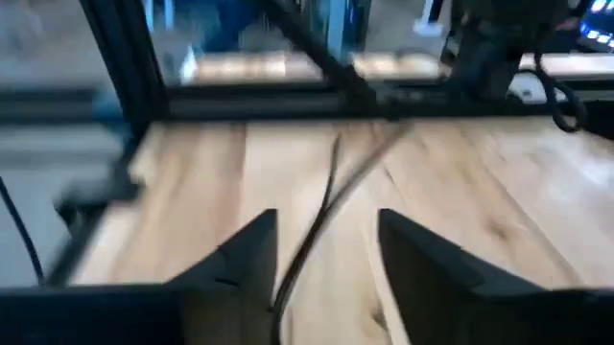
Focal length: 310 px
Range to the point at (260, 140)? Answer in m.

Its depth is about 0.284 metres.

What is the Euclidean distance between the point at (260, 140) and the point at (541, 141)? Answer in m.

About 0.281 metres.

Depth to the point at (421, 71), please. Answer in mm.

About 406 millimetres from the camera.

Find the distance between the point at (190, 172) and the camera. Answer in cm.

Approximately 24.9 centimetres.

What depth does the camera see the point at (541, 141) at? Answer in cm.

The point at (541, 141) sits about 31.1 centimetres away.

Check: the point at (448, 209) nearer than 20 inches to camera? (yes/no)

Yes.

